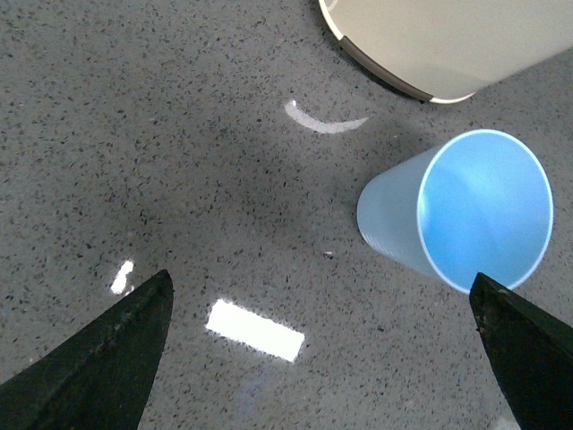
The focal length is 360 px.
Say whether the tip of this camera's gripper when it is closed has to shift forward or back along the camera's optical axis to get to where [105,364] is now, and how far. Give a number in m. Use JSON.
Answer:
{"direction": "back", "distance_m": 0.033}

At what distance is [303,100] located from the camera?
8.96 inches

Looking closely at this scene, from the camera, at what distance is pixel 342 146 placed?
0.769 ft

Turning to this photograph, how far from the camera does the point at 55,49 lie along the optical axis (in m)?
0.189

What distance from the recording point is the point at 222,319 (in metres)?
0.209

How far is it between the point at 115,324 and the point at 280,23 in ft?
0.693

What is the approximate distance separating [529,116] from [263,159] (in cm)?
22.1

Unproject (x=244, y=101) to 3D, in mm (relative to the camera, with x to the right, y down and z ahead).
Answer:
(-25, -72, 217)

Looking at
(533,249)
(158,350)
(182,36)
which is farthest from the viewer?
(182,36)

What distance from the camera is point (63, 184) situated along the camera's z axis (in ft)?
0.618

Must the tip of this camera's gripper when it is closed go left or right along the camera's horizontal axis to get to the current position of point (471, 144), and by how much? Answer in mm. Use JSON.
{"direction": "right", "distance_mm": 80}

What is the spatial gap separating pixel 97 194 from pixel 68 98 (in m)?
0.054

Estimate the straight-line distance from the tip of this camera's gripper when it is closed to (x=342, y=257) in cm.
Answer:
13.3

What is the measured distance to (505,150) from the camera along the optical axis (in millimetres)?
173

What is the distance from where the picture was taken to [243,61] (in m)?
0.217

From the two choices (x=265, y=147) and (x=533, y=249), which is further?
(x=265, y=147)

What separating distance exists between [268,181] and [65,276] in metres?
0.123

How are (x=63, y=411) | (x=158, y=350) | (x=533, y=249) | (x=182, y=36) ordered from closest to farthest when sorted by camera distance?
1. (x=63, y=411)
2. (x=158, y=350)
3. (x=533, y=249)
4. (x=182, y=36)

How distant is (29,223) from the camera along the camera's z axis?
0.183 metres

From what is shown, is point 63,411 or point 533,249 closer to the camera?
point 63,411

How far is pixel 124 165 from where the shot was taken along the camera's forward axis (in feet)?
0.646

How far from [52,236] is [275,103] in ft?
0.480

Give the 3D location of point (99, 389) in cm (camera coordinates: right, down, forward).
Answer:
(-3.6, 3.2, 6.8)

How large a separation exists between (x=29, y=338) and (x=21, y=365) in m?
0.013

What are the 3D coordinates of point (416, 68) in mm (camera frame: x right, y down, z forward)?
(76, -88, 206)

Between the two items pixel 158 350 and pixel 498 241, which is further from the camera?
pixel 498 241

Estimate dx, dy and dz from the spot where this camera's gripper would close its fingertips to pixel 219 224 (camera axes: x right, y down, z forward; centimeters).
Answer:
(-4.9, -1.6, 10.9)
